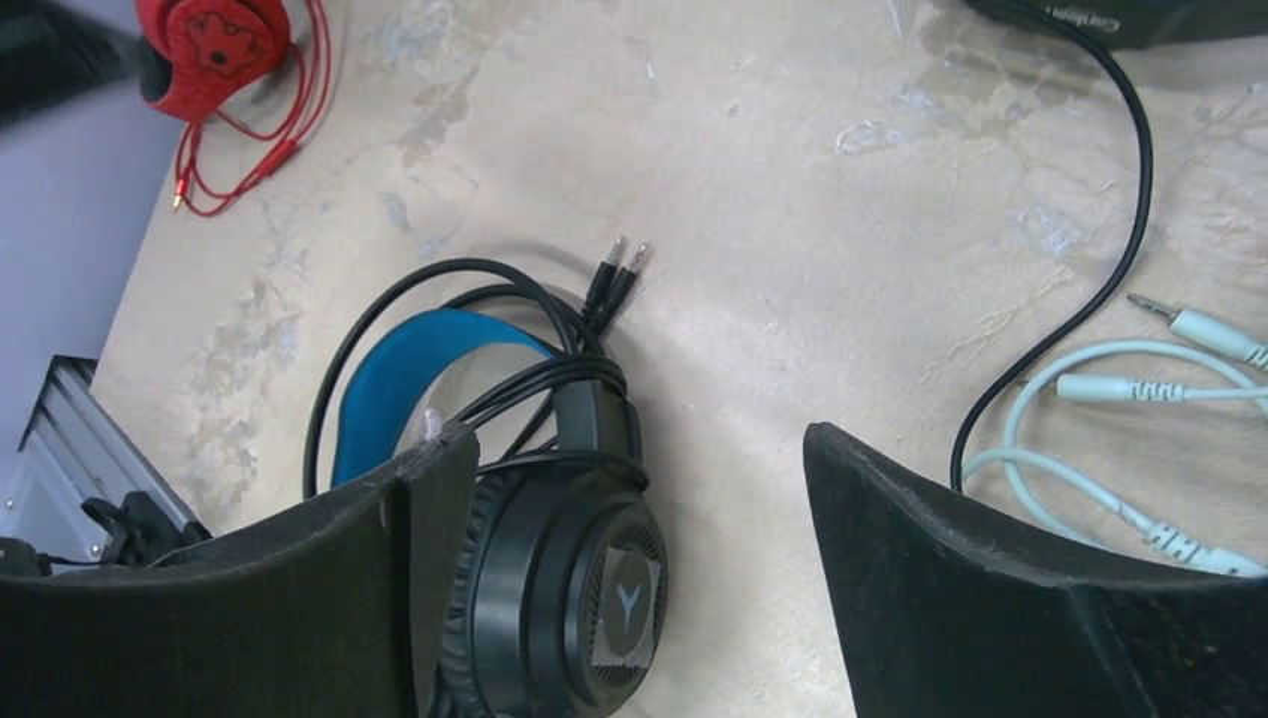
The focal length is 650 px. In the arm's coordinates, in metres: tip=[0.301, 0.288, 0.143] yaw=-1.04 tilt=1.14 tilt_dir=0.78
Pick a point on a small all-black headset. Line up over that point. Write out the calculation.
Small all-black headset: pixel (561, 582)
Spot straight below the gripper: (801, 458)
Gap right in the picture ≈ -0.058 m
Gap up in the picture ≈ -0.043 m
Picture right, in the arm's axes = (cos(yaw), sin(yaw)) = (cos(-1.04), sin(-1.04)) = (0.506, -0.862)
Picture up, in the arm's axes = (-sin(yaw), cos(yaw)) = (0.862, 0.506)
Move = gap right × picture right + gap up × picture up = -0.058 × (0.506, -0.862) + (-0.043) × (0.862, 0.506) = (-0.066, 0.028) m
Goal = tip + move = (0.301, 0.288) + (-0.066, 0.028) = (0.235, 0.316) m
Distance to move = √((-0.066)² + 0.028²) = 0.072 m
Already lined up (within 0.02 m)? 0.072 ≥ 0.02, so no
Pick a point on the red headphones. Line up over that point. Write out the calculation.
Red headphones: pixel (222, 38)
Spot straight below the gripper: (801, 458)
Gap right in the picture ≈ -0.347 m
Gap up in the picture ≈ 0.277 m
Picture right, in the arm's axes = (cos(yaw), sin(yaw)) = (cos(-1.04), sin(-1.04)) = (0.506, -0.862)
Picture up, in the arm's axes = (-sin(yaw), cos(yaw)) = (0.862, 0.506)
Move = gap right × picture right + gap up × picture up = -0.347 × (0.506, -0.862) + 0.277 × (0.862, 0.506) = (0.063, 0.439) m
Goal = tip + move = (0.301, 0.288) + (0.063, 0.439) = (0.364, 0.727) m
Distance to move = √(0.063² + 0.439²) = 0.443 m
Already lined up (within 0.02 m)? 0.443 ≥ 0.02, so no
